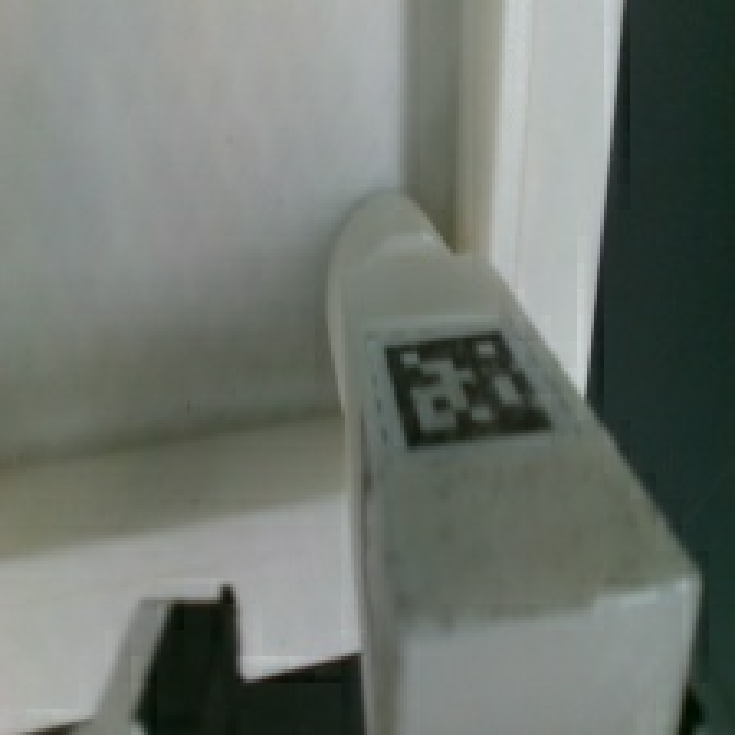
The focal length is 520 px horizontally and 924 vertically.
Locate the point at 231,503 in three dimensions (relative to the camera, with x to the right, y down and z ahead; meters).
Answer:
(-0.034, 0.019, 0.124)

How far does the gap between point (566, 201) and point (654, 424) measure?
3.25 inches

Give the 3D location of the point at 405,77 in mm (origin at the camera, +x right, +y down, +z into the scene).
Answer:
(8, -40, 131)

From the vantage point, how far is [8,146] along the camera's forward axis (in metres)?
0.12

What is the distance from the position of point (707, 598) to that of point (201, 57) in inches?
8.13

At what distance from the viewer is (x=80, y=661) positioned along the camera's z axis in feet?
0.39

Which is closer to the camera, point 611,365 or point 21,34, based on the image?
point 21,34

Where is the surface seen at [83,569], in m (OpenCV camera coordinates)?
(-0.064, 0.026, 0.115)

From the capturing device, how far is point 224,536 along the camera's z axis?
0.396 feet

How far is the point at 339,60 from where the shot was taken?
0.416 feet

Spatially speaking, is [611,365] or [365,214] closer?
[365,214]

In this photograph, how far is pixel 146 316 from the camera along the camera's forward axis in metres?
0.13

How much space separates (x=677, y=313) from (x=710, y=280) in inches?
0.48

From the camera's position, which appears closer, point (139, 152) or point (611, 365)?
point (139, 152)

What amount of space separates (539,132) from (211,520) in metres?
0.09

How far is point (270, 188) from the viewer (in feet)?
0.43

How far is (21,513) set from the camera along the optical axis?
0.397ft

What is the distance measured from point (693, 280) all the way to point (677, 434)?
0.03 meters

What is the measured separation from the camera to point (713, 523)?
7.52 inches

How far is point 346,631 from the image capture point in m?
0.13

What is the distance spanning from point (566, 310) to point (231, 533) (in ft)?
0.28
